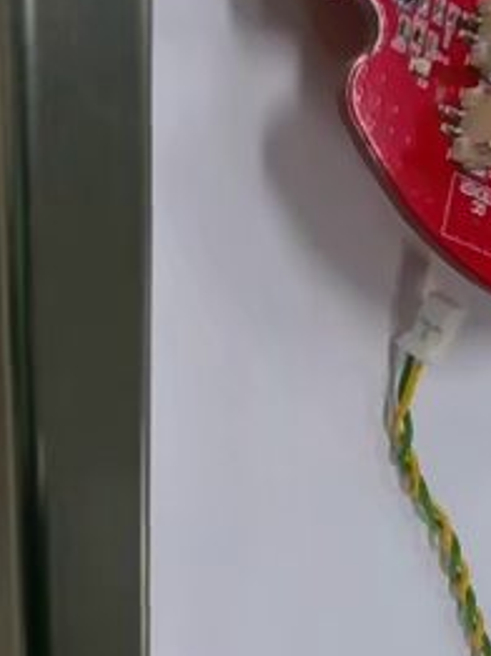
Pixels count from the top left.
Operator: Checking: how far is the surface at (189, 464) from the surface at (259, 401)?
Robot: 14 mm
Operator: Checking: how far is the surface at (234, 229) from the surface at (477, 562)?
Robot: 77 mm
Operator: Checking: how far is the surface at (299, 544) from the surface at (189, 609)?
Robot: 20 mm
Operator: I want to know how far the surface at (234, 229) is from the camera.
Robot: 134 mm
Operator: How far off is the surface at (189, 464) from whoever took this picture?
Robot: 138 mm
